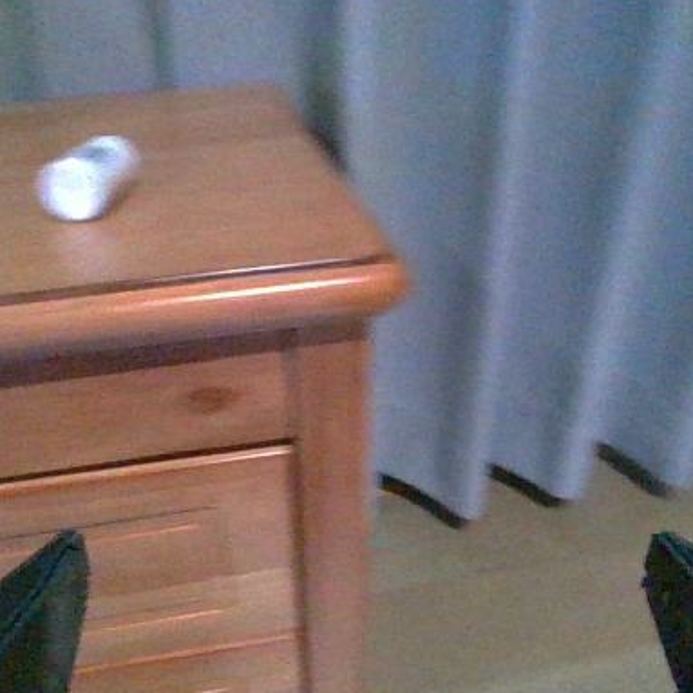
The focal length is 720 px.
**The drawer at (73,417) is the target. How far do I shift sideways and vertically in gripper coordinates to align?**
11 centimetres to the left and 10 centimetres down

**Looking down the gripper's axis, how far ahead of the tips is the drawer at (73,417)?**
20 centimetres

